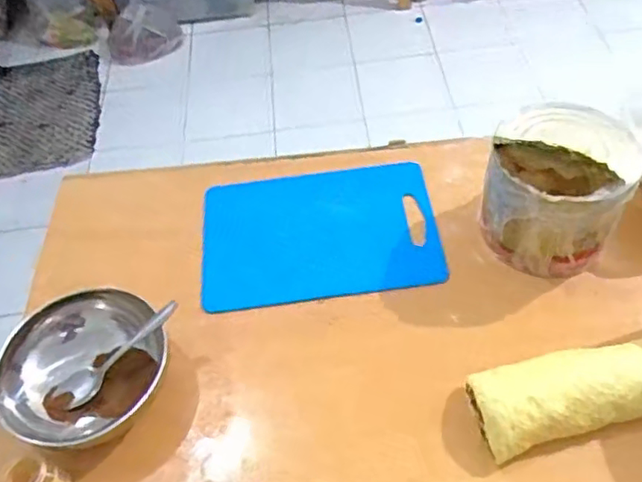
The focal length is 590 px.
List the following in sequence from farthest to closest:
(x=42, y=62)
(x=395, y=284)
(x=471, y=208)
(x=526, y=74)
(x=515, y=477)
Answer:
(x=42, y=62) → (x=526, y=74) → (x=471, y=208) → (x=395, y=284) → (x=515, y=477)

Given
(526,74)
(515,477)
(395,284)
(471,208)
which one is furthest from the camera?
(526,74)

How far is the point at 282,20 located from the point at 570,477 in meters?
2.12

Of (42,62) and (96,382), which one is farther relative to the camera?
(42,62)

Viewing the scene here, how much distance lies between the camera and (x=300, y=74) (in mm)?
2029

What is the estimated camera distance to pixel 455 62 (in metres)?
2.01

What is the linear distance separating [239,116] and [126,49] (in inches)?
19.03

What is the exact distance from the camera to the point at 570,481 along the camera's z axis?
55.1 cm

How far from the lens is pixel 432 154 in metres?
0.82

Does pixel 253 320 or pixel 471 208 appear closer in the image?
pixel 253 320

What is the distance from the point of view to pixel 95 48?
221.5cm

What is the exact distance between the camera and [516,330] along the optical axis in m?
0.63

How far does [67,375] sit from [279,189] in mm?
352

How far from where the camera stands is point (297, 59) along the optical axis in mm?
2092

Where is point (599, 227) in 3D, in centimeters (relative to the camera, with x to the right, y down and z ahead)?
(29.6, -1.4, 61.9)

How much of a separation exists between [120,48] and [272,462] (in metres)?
1.85

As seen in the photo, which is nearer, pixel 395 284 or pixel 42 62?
pixel 395 284

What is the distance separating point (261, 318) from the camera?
27.22 inches

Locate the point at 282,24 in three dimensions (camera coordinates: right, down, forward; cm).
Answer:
(-14.7, -84.2, 232.1)

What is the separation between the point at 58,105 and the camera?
2.12 m

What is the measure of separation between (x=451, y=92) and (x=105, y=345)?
1.56 meters

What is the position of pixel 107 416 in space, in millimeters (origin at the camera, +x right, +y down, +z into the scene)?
(-227, 187, 643)

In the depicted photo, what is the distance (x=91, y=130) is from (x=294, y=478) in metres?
1.75
